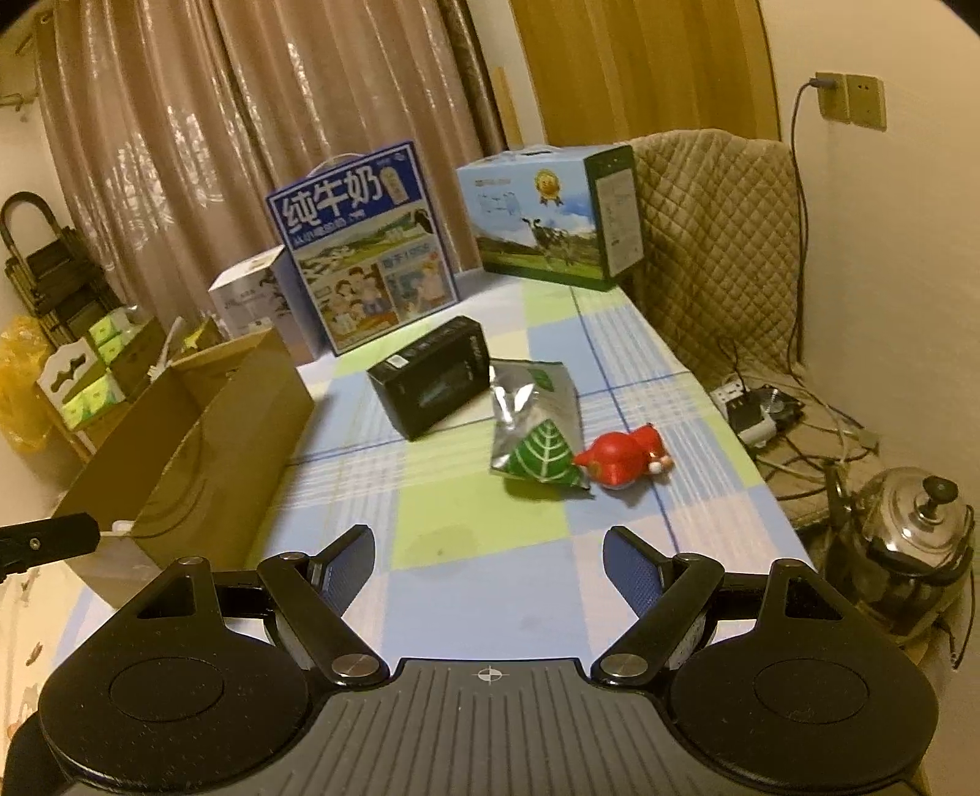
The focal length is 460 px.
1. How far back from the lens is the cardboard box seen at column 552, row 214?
62.1 centimeters.
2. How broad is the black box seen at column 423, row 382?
8.7 centimeters.
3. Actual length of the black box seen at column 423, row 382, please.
13.0 centimeters.
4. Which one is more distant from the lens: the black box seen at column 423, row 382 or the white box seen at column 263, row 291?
The white box.
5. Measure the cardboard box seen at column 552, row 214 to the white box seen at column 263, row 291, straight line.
45.4 centimeters.
